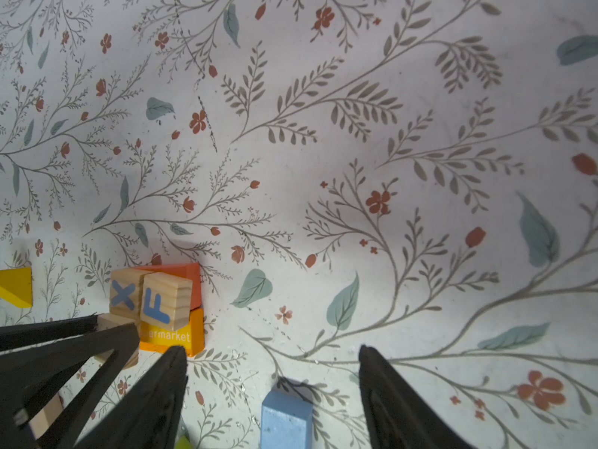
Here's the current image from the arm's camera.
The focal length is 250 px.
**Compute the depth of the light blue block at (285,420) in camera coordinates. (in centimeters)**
14.8

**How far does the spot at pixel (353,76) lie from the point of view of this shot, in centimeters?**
15.3

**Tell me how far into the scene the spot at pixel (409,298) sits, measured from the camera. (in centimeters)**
14.3

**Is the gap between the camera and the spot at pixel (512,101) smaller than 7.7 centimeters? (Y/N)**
N

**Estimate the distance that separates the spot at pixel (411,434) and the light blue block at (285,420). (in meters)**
0.107

